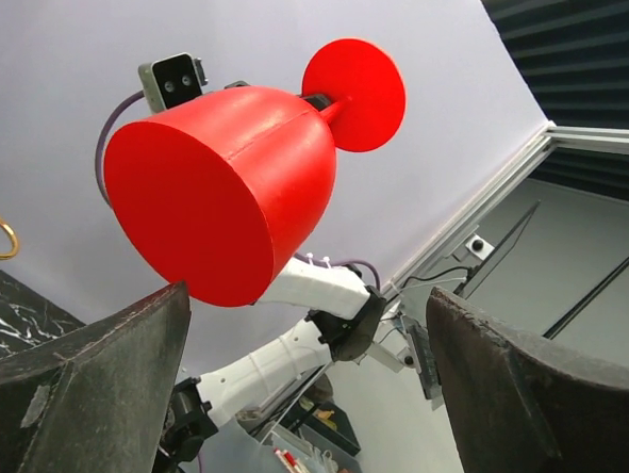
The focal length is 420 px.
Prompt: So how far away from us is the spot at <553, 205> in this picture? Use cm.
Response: 342.4

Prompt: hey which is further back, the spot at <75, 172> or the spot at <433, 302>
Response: spot at <75, 172>

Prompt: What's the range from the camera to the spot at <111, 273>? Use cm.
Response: 79.5

